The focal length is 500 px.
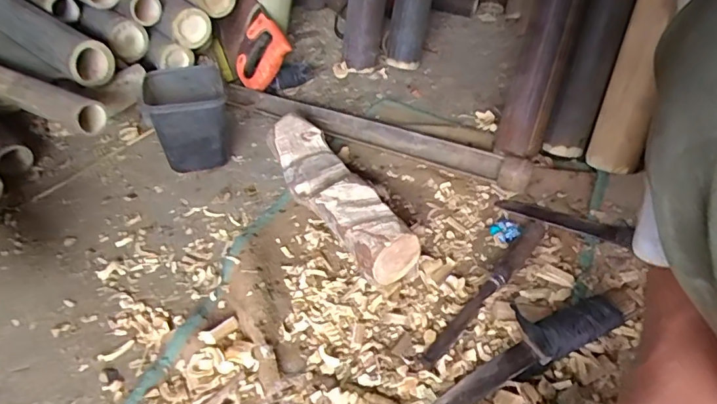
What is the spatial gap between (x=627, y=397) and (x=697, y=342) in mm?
54

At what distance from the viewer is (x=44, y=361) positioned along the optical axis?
1.789 feet

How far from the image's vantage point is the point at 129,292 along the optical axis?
60.8 centimetres

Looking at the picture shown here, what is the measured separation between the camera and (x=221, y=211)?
0.71 metres

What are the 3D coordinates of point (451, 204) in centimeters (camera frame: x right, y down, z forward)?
(13.0, 0.4, 70.1)

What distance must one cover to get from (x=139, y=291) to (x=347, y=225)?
26.5cm

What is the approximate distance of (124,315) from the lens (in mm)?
583

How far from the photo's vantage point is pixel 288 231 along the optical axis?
2.202 feet

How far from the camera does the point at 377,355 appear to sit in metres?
0.53

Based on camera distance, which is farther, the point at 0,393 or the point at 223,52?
the point at 223,52

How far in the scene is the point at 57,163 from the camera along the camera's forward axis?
79.5 centimetres

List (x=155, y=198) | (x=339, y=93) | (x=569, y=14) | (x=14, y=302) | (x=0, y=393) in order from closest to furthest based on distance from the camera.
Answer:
(x=0, y=393), (x=14, y=302), (x=569, y=14), (x=155, y=198), (x=339, y=93)

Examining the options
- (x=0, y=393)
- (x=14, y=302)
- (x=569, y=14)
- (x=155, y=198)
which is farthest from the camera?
(x=155, y=198)

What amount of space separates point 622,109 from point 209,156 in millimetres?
584

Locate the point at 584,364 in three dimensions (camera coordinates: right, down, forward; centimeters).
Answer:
(23.2, 16.6, 51.3)

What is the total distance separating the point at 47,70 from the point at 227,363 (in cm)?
64.7

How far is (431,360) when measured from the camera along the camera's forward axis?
0.53m

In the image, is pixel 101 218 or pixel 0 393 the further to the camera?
pixel 101 218

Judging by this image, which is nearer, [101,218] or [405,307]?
[405,307]

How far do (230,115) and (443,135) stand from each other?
1.202ft

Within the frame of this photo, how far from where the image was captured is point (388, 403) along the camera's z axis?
0.50 metres

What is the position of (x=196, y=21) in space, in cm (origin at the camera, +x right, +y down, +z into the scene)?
(-29.3, -32.6, 90.4)

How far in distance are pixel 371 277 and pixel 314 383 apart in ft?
0.44
